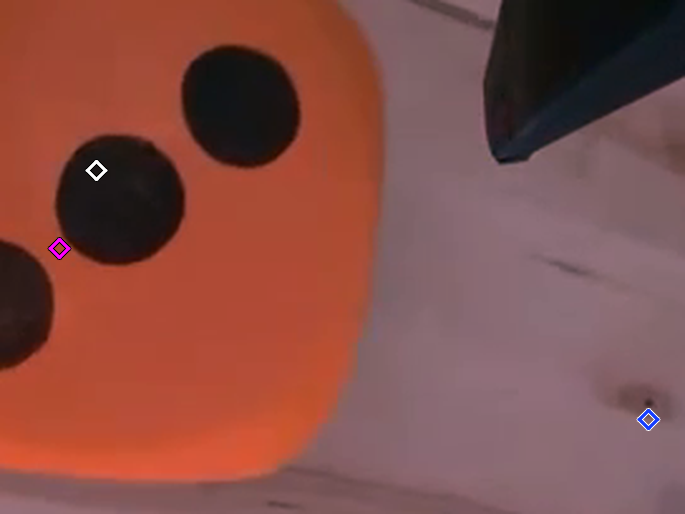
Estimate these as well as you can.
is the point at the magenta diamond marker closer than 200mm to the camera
Yes
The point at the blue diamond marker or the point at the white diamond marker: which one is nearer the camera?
The point at the white diamond marker
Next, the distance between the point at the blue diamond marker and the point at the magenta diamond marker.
172mm
